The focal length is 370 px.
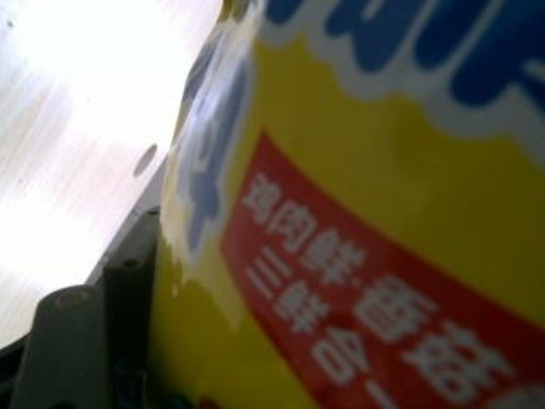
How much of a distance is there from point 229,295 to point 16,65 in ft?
0.592

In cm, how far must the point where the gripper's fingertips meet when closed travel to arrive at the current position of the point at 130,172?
40.3

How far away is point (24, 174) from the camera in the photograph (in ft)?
0.791

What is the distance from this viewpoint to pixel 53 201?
31.5cm

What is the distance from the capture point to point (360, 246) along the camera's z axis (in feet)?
0.164

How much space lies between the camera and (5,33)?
152mm

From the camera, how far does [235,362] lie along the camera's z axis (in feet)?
0.201

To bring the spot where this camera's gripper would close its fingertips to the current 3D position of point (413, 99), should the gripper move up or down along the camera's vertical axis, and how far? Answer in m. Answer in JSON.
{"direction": "up", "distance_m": 0.019}

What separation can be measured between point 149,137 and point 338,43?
0.425 m

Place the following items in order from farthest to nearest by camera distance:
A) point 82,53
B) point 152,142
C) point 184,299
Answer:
point 152,142 → point 82,53 → point 184,299

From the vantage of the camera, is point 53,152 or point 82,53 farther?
point 53,152

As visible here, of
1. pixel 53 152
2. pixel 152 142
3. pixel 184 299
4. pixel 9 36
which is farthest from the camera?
pixel 152 142

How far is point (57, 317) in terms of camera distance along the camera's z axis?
2.83 inches

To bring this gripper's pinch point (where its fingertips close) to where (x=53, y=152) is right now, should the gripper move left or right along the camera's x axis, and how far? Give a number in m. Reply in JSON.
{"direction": "left", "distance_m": 0.160}

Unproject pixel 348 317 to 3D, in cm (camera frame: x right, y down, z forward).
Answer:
(1.0, 1.5, 5.1)

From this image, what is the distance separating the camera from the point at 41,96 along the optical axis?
0.203 meters

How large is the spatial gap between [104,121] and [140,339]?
265 mm

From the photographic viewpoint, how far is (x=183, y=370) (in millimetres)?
71

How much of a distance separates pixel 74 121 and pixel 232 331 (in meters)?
0.252

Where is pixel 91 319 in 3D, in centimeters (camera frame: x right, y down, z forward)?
(-3.7, 2.3, 7.2)

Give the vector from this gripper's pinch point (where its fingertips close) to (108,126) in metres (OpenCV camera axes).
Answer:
(-0.144, -0.075, 0.202)

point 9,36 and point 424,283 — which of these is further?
point 9,36

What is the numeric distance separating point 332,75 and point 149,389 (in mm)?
76

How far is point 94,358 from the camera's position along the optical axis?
2.50 inches

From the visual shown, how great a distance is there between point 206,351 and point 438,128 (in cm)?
5.1

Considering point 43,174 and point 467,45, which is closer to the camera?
point 467,45

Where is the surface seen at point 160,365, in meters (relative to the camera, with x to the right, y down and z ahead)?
(-0.024, 0.034, 0.077)
